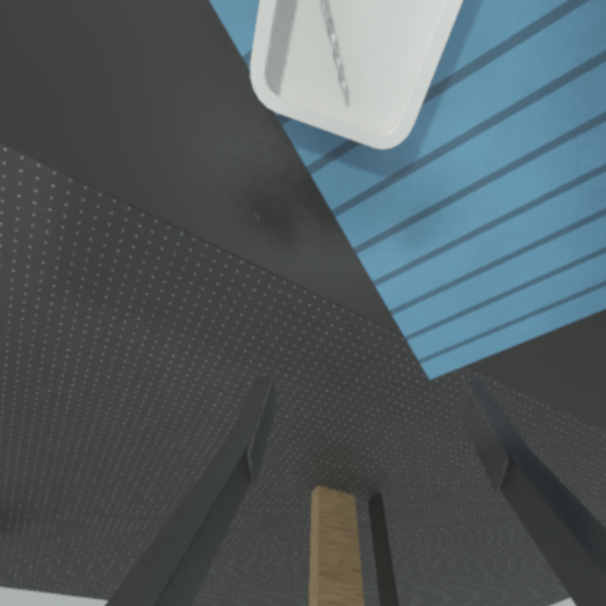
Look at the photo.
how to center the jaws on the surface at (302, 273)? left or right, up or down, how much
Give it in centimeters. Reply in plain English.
Shift it 4.0 centimeters left and 0.3 centimeters up.
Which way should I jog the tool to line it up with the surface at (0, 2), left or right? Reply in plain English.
I'm going with left.
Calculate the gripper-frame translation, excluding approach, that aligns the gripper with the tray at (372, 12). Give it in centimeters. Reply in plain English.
It needs 0.4 centimeters right and 14.9 centimeters up.
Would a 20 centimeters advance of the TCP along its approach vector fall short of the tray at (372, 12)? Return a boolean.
False
